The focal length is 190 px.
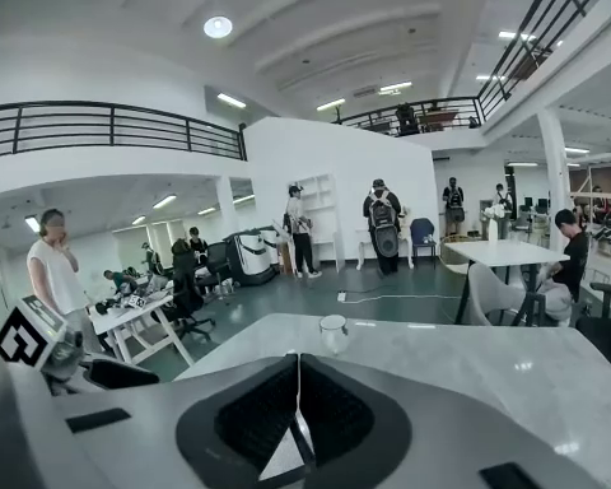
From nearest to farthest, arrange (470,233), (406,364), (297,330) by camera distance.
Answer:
(406,364), (297,330), (470,233)

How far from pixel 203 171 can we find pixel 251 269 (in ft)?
7.384

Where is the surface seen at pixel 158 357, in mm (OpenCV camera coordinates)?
(-1697, 1270, 1653)

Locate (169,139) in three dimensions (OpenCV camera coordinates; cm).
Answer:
(-259.8, -209.8, 305.3)

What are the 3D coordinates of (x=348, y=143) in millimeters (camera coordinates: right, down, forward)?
(846, -2015, 3588)

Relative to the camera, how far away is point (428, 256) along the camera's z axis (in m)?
3.390

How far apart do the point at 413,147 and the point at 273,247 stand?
3.473m

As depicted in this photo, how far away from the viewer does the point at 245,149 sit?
4627 mm

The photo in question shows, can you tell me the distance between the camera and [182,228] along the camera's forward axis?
7.117m

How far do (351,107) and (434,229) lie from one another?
662.6 centimetres

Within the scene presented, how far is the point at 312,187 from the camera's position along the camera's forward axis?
4.000 metres

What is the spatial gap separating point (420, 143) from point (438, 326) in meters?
5.273

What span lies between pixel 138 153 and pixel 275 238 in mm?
3102

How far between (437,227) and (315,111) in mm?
7050

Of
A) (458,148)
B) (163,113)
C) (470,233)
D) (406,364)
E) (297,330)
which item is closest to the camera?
(406,364)

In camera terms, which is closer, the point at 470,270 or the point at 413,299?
the point at 470,270

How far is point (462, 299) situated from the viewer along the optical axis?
136.0cm

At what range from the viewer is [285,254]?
13.465 feet

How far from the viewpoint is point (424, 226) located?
10.492 ft

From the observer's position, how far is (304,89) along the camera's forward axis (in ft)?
21.210

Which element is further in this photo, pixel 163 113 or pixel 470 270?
pixel 163 113

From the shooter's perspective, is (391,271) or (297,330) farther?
(391,271)

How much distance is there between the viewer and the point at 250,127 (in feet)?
14.482
